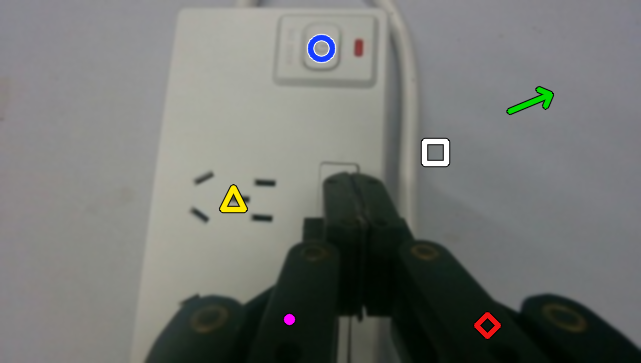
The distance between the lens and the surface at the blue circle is 122 millimetres.
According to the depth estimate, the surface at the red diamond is 52 millimetres from the camera.
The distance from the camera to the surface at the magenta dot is 54 millimetres.
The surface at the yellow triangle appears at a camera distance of 119 millimetres.
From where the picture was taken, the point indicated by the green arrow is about 138 millimetres away.
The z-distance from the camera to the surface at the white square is 139 millimetres.
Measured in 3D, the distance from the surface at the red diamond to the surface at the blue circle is 104 millimetres.
